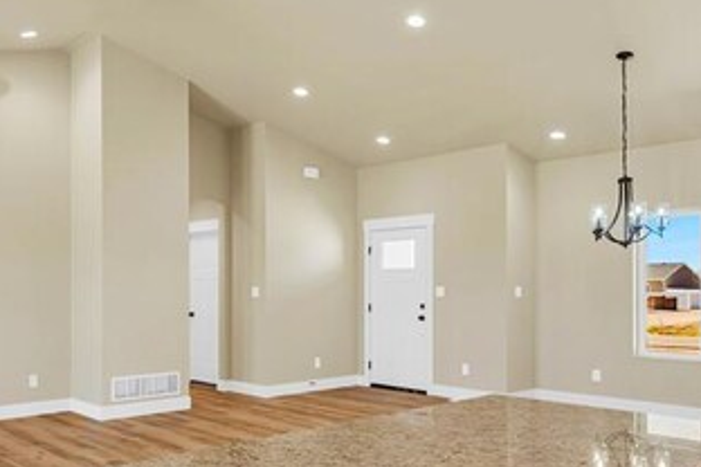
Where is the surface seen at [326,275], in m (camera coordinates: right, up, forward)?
(-0.31, -0.52, 8.71)

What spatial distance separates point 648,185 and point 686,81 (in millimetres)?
1619

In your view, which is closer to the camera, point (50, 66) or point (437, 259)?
point (50, 66)

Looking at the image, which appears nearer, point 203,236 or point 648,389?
point 648,389

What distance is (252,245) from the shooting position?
26.8ft

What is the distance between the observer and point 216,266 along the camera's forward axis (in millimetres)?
8653

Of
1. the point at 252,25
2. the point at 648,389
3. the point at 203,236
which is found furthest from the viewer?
the point at 203,236

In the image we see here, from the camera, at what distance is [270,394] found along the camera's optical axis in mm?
7900

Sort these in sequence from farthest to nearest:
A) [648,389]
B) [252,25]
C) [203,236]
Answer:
[203,236], [648,389], [252,25]

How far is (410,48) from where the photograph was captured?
6055 millimetres

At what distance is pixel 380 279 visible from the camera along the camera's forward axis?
8.86 meters

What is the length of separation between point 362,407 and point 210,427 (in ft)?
5.80

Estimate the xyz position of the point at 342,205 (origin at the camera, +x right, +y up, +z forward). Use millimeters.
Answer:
(-129, 334, 9004)

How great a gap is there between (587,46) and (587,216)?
2664 mm

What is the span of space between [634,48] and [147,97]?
167 inches

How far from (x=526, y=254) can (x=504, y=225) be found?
0.59 metres

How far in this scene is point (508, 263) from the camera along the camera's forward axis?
7751 mm

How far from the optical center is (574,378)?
310 inches

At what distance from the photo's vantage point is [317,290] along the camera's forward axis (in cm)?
858

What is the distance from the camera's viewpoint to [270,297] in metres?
7.97

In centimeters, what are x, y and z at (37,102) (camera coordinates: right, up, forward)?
(-304, 126, 675)

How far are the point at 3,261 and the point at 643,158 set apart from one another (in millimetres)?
6319

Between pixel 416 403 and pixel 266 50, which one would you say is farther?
pixel 416 403
